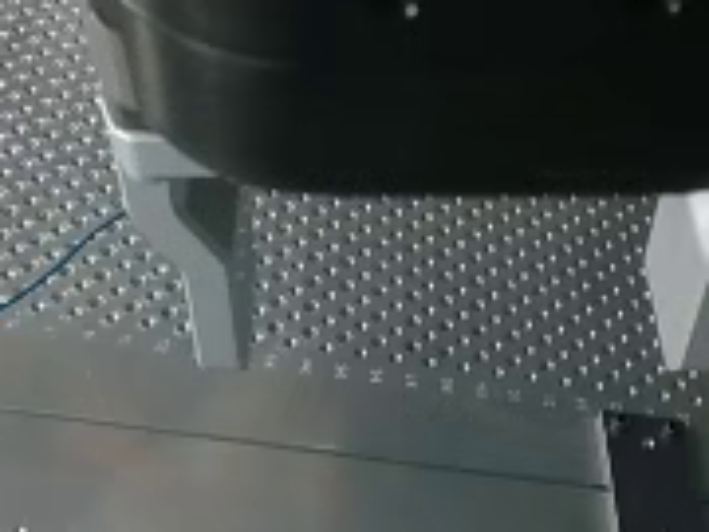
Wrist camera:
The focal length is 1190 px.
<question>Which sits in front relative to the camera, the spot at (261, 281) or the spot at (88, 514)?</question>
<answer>The closer one is the spot at (88, 514).</answer>
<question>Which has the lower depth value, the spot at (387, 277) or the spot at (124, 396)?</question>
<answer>The spot at (124, 396), by the look of it.</answer>
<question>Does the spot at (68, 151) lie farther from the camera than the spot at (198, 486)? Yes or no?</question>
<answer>yes</answer>
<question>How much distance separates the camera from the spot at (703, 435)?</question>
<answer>Close to 0.678 m.</answer>
